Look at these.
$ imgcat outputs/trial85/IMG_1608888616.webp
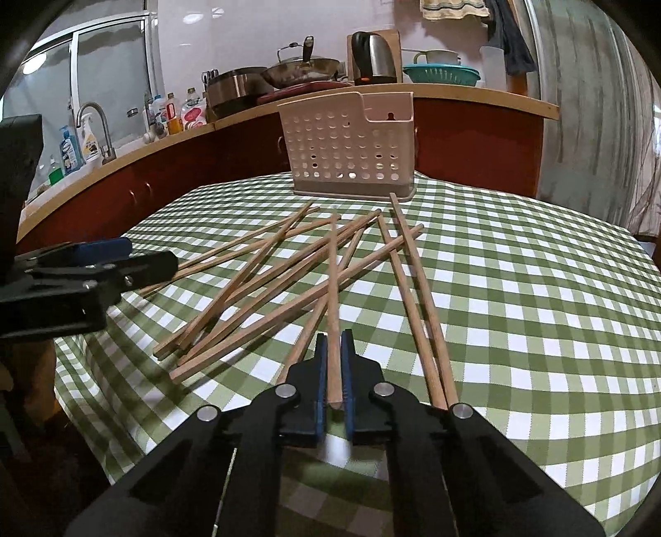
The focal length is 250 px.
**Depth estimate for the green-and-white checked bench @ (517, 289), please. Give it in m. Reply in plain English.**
Looking through the camera, the green-and-white checked bench @ (517, 289) is about 0.160 m away.

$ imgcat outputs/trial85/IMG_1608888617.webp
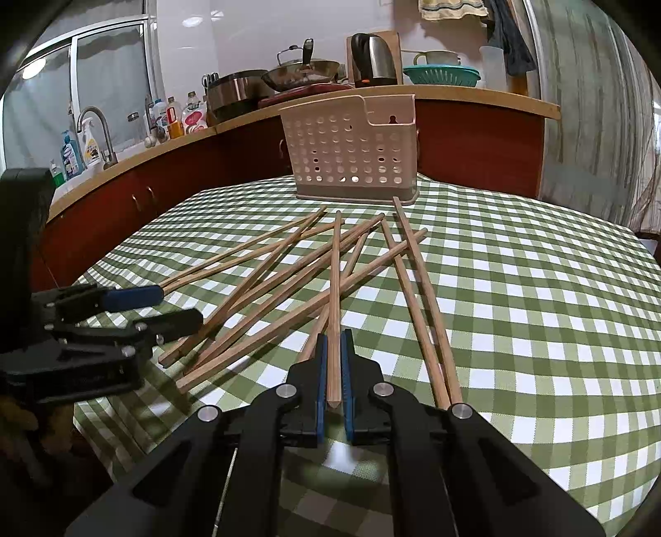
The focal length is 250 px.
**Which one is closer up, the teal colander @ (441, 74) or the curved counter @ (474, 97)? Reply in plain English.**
Between the teal colander @ (441, 74) and the curved counter @ (474, 97), the one that comes first in depth is the curved counter.

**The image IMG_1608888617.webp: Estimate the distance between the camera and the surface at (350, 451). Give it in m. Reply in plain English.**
The distance between the camera and the surface at (350, 451) comes out to 0.099 m.

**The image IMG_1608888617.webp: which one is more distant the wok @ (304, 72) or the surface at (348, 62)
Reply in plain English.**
Between the wok @ (304, 72) and the surface at (348, 62), the greater distance from the camera belongs to the surface at (348, 62).

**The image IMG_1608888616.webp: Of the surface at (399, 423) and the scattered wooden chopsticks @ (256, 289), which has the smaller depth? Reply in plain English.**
Between the surface at (399, 423) and the scattered wooden chopsticks @ (256, 289), the one closer to the camera is the surface at (399, 423).

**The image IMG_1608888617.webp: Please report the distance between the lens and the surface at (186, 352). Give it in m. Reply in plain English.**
The surface at (186, 352) lies at roughly 0.159 m from the camera.

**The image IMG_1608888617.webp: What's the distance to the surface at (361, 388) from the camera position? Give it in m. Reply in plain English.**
The surface at (361, 388) has a depth from the camera of 0.080 m.

